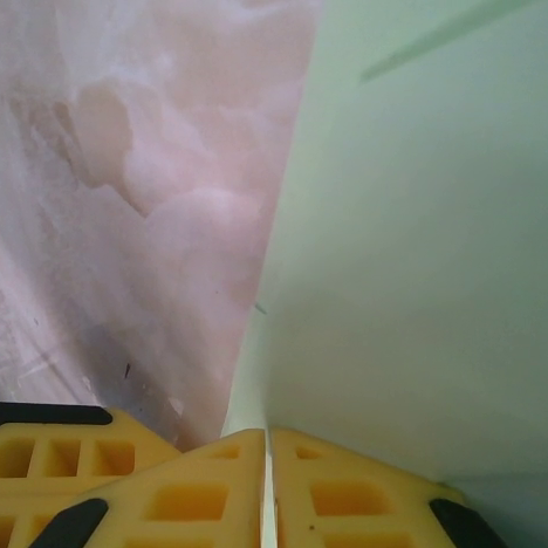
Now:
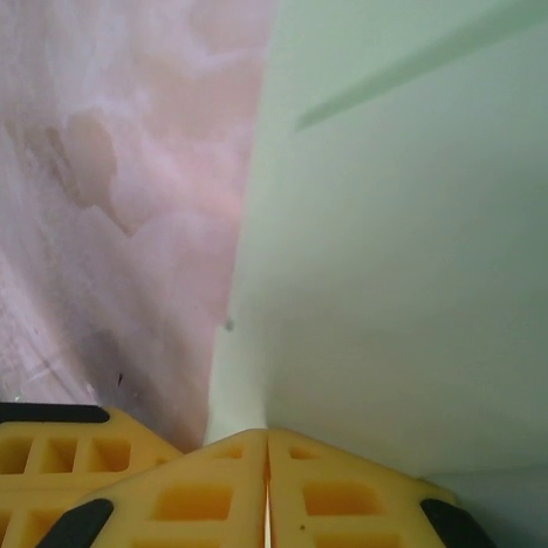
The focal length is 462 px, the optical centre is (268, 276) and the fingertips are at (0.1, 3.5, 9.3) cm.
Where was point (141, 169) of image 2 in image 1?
[159, 142]
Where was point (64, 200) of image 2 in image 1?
[72, 181]
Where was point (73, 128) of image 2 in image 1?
[84, 102]
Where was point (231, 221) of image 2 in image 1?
[263, 196]
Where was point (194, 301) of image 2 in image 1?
[215, 285]
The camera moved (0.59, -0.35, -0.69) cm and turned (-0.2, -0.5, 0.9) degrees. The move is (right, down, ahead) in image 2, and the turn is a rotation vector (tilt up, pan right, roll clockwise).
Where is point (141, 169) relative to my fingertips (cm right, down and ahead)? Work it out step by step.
Match in image 1: (159, 142)
Lens distortion: small
Without the rotation = (159, 142) rotated by (0.2, 0.5, -0.9) degrees = (161, 142)
Shift in y = 142 − 169 = -27 px
Pixels from centre = 142 − 276 = -134 px
Depth = (focal length × move down − pixels from centre × move ahead) / shift = (462 × (-0.35) − (-134) × (-0.69)) / (-27) = (-161.7 − 92.46) / (-27) = -254.16 / (-27) = 9.4 cm
Right of the camera = (x − centre x) × depth / focal length = (141 − 268) × 9.4 / 462 = -2.6 cm
Down from the camera = (y − centre y) × depth / focal length = (169 − 276) × 9.4 / 462 = -2.2 cm
Offset = (right, down, depth) − fingertips = (-2.6, -2.2, 9.4) − (0.1, 3.5, 9.3) = (-2.7, -5.7, 0.1) cm
If I closed now, would that point be between the fingertips? no
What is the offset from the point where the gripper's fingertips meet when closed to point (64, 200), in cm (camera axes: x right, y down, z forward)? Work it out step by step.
Match in image 1: (72, 181)
Lens distortion: small
Without the rotation = (72, 181) rotated by (0.2, 0.5, -0.9) degrees = (75, 183)
Shift in y = 183 − 200 = -17 px
Pixels from centre = 183 − 276 = -93 px
Depth = (focal length × move down − pixels from centre × move ahead) / shift = (462 × (-0.35) − (-93) × (-0.69)) / (-17) = (-161.7 − 64.17) / (-17) = -225.87 / (-17) = 13.3 cm
Right of the camera = (x − centre x) × depth / focal length = (64 − 268) × 13.3 / 462 = -5.9 cm
Down from the camera = (y − centre y) × depth / focal length = (200 − 276) × 13.3 / 462 = -2.2 cm
Offset = (right, down, depth) − fingertips = (-5.9, -2.2, 13.3) − (0.1, 3.5, 9.3) = (-6.0, -5.7, 4.0) cm
If I closed now, would that point be between the fingertips? no
